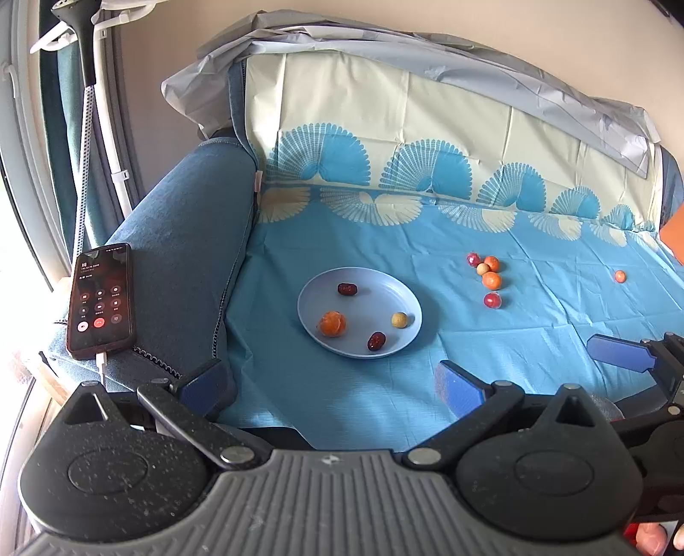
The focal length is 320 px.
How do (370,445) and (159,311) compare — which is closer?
(159,311)

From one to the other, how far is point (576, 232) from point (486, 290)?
0.56m

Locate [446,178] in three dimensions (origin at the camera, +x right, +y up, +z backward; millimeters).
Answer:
(316, 296, -811)

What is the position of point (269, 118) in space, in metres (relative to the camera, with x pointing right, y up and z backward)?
(-0.157, 0.417, -0.705)

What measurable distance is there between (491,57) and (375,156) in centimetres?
51.5

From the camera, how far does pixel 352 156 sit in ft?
2.52

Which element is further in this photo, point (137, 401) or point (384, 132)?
point (384, 132)

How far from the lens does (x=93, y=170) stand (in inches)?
26.52

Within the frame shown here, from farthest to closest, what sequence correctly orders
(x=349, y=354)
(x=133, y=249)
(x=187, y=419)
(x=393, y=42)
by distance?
(x=393, y=42) > (x=349, y=354) > (x=133, y=249) > (x=187, y=419)

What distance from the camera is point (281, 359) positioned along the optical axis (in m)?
0.44

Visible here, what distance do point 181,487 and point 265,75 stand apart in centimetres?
83.6

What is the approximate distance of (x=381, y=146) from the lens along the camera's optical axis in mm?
759

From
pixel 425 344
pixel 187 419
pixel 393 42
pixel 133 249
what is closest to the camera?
pixel 187 419

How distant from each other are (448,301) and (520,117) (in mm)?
634

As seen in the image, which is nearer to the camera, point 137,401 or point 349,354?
point 137,401

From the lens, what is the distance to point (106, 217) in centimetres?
78.8

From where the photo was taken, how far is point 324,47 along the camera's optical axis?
60.7 centimetres

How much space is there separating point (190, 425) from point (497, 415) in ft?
0.27

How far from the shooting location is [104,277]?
294mm

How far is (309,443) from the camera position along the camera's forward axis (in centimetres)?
34.0

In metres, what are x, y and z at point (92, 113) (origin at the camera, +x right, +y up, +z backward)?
(-0.614, 0.439, -0.548)

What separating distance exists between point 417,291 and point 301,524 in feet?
1.86

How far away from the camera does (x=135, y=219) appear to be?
0.41 m
